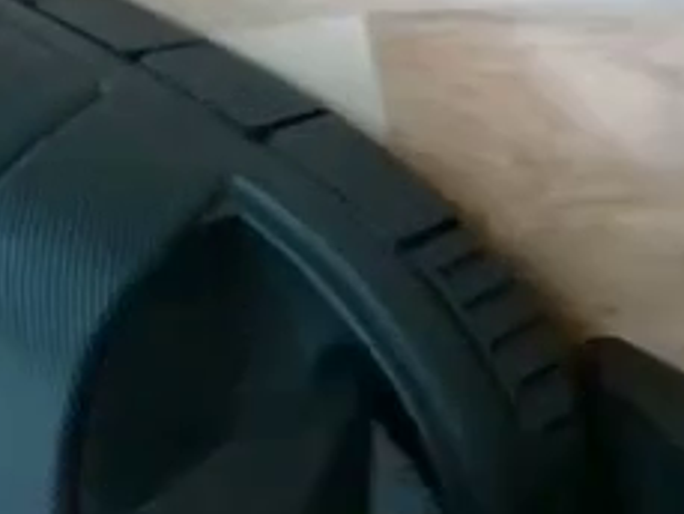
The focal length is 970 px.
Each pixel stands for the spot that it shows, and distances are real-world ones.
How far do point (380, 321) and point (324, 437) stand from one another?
15 mm

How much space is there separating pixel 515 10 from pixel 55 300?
55mm

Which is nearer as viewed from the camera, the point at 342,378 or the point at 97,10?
the point at 342,378

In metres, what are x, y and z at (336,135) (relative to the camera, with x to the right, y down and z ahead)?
(-0.001, -0.014, 0.114)

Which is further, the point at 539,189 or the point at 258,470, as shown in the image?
the point at 539,189

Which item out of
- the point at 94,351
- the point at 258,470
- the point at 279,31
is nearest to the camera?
the point at 258,470

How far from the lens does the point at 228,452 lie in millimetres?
78

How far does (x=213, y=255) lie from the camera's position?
0.10 metres

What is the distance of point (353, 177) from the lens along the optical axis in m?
0.10

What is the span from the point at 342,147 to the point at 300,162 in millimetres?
10

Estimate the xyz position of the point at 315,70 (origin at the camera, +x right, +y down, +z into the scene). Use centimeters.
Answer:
(-0.3, -2.4, 12.3)

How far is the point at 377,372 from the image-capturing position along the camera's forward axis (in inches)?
3.59

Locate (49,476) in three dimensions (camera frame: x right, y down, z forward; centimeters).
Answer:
(-3.1, 2.3, 10.4)

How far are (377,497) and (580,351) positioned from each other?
0.03 metres

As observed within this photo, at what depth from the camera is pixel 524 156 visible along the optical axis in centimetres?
10.3

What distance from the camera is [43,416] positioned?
10.3 cm

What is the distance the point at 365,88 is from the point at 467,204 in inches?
0.78

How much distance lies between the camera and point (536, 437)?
89 millimetres

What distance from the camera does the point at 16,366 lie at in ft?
0.34

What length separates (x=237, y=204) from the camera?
10.0 centimetres

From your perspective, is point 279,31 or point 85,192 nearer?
point 85,192

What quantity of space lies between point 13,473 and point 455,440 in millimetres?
52

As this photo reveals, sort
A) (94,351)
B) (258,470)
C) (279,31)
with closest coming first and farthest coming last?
(258,470), (94,351), (279,31)
